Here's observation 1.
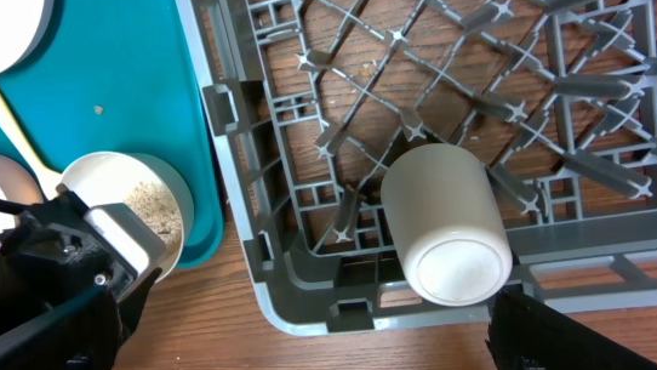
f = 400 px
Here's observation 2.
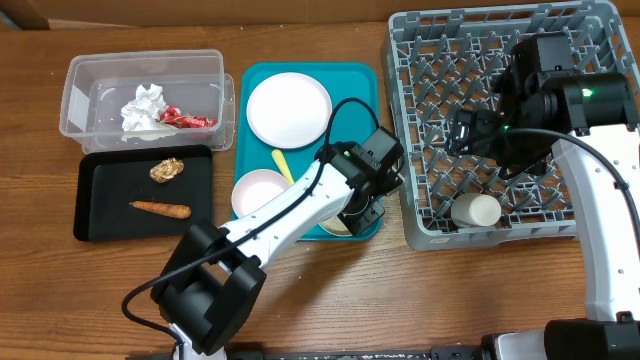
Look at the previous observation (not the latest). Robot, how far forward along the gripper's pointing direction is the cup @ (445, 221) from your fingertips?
10.2 cm
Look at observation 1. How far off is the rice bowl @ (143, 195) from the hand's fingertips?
29.1 cm
